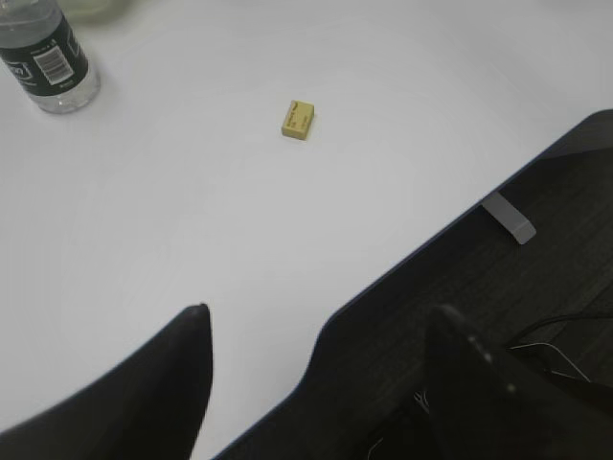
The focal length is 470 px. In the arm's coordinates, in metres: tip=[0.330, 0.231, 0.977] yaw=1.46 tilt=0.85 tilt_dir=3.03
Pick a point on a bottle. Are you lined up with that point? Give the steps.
Bottle: at (41, 52)
Spot straight below the gripper: (310, 447)
Error right in the picture ≈ -0.197 m
Error up in the picture ≈ 0.238 m
Picture right, in the arm's axes = (cos(yaw), sin(yaw)) = (cos(1.46), sin(1.46)) = (0.111, 0.994)
Picture up, in the arm's axes = (-sin(yaw), cos(yaw)) = (-0.994, 0.111)
Move = error right × picture right + error up × picture up = -0.197 × (0.111, 0.994) + 0.238 × (-0.994, 0.111) = (-0.258, -0.169) m
Goal = tip + move = (0.330, 0.231) + (-0.258, -0.169) = (0.072, 0.062) m
Distance to move = √((-0.258)² + (-0.169)²) = 0.308 m
Lined up (within 0.02 m)? 0.308 ≥ 0.02, so no
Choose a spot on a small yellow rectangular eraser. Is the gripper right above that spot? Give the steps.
Small yellow rectangular eraser: at (297, 125)
Spot straight below the gripper: (310, 447)
Error right in the picture ≈ -0.013 m
Error up in the picture ≈ 0.225 m
Picture right, in the arm's axes = (cos(yaw), sin(yaw)) = (cos(1.46), sin(1.46)) = (0.111, 0.994)
Picture up, in the arm's axes = (-sin(yaw), cos(yaw)) = (-0.994, 0.111)
Move = error right × picture right + error up × picture up = -0.013 × (0.111, 0.994) + 0.225 × (-0.994, 0.111) = (-0.225, 0.012) m
Goal = tip + move = (0.330, 0.231) + (-0.225, 0.012) = (0.105, 0.243) m
Distance to move = √((-0.225)² + 0.012²) = 0.225 m
Lined up (within 0.02 m)? 0.225 ≥ 0.02, so no
